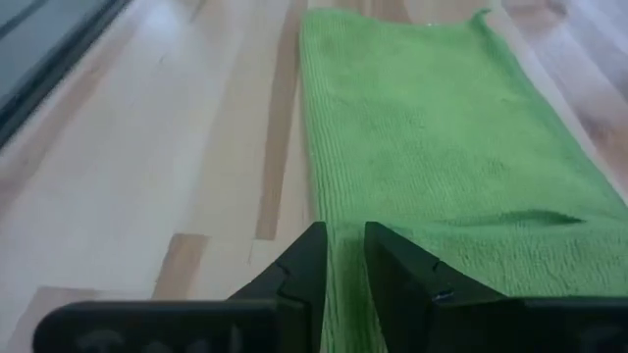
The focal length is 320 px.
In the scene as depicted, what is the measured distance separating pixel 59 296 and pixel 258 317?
0.13 m

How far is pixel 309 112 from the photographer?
183 mm

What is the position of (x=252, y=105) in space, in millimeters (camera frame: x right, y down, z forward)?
(-36, -43, 187)

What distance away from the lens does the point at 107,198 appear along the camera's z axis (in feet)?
0.47

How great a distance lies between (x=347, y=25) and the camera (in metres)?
0.24

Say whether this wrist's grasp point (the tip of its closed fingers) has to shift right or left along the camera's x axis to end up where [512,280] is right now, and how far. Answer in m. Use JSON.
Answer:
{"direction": "right", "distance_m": 0.069}

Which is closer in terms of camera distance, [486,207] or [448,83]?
[486,207]

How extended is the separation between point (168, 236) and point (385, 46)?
0.19 metres

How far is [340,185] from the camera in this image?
153mm

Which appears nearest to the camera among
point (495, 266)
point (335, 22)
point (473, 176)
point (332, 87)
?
point (495, 266)

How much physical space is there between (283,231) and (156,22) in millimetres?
201

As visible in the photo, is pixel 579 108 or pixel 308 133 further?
pixel 579 108

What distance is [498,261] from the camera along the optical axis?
0.13m

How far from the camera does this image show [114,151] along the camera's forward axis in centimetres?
16.1

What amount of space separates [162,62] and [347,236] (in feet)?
0.55

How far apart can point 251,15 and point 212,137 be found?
133 mm

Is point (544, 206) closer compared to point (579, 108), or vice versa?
point (544, 206)

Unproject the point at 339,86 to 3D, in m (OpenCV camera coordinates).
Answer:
(0.015, -0.056, 0.197)

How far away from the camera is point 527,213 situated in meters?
0.15

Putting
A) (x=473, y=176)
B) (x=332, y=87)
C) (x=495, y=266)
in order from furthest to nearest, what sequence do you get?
(x=332, y=87) > (x=473, y=176) > (x=495, y=266)

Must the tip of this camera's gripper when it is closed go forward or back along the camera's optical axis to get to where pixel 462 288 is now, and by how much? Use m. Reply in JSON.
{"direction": "back", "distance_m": 0.047}

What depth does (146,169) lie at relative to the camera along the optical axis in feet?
0.51

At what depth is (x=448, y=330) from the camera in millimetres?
51

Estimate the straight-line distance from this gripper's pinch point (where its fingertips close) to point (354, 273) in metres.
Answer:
0.03

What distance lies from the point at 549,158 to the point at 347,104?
0.372ft

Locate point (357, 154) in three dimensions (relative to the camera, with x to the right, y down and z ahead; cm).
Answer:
(2.2, -1.2, 16.6)

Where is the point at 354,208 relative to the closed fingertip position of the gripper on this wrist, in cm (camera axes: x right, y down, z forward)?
(0.8, -0.5, 3.7)
